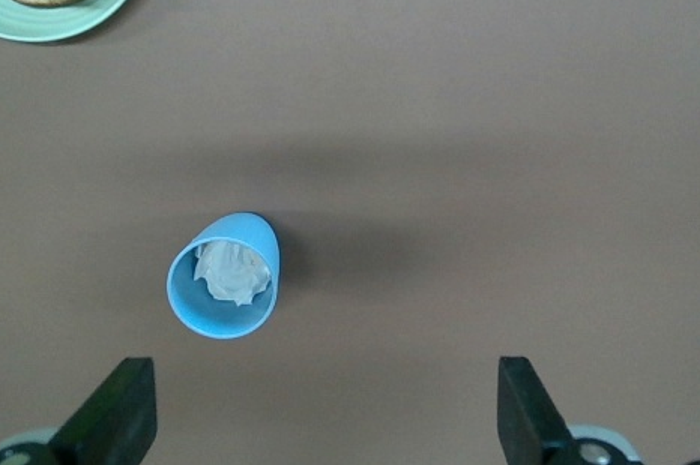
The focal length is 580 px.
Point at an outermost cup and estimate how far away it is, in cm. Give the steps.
Pixel: (218, 320)
Endpoints: (223, 218), (223, 338)
Size in pixels = 338 − 218 = 120 px
Actual size ≈ 9.1 cm
Depth = focal length × actual size ÷ size in pixels = 580 × 9.1 ÷ 120 = 44.0 cm
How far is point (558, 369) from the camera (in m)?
0.560
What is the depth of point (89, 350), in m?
0.534
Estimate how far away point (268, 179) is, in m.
0.511
